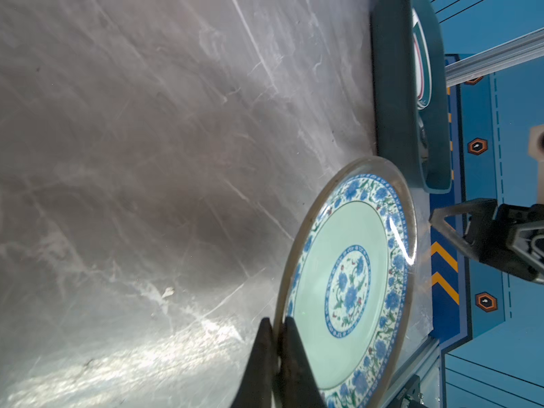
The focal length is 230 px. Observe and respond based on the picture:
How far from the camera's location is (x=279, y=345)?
7.9cm

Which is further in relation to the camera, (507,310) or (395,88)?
(507,310)

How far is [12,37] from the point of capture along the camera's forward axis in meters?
0.119

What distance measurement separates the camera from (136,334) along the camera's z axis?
0.499 ft

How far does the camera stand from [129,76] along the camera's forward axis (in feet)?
0.503

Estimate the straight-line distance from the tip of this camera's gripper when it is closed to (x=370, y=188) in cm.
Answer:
9.2

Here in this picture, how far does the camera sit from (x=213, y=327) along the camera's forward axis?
0.615ft

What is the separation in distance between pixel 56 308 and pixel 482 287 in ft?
2.730

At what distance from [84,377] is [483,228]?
14.31 inches

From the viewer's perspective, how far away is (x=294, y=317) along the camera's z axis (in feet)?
0.364

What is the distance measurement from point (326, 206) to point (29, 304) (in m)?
0.158

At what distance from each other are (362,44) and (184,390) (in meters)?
0.499

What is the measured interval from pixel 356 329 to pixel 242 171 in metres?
0.148

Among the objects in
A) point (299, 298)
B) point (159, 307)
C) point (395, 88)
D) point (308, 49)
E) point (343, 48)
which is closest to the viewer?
point (299, 298)

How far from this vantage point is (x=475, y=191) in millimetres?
618

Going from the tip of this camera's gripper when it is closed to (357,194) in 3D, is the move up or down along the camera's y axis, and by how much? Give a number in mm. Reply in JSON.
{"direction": "up", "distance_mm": 54}

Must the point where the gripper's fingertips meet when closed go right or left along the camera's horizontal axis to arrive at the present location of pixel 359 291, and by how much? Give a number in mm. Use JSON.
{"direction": "right", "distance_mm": 56}

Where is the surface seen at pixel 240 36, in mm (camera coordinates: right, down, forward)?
(-29, -149, 216)

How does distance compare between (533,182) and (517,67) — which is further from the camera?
(517,67)

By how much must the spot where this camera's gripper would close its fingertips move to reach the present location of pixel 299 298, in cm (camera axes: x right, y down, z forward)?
(1.1, -0.6, 1.6)

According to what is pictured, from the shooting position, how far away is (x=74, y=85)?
13.5 centimetres

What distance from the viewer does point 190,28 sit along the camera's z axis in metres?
0.183

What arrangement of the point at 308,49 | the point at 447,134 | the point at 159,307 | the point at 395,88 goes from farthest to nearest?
the point at 447,134
the point at 395,88
the point at 308,49
the point at 159,307

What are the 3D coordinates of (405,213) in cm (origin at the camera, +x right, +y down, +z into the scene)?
(9.9, 0.6, 16.6)

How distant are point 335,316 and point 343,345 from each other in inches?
0.89

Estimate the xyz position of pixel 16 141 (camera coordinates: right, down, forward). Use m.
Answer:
(-0.130, -0.030, 0.120)

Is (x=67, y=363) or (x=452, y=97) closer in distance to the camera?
(x=67, y=363)
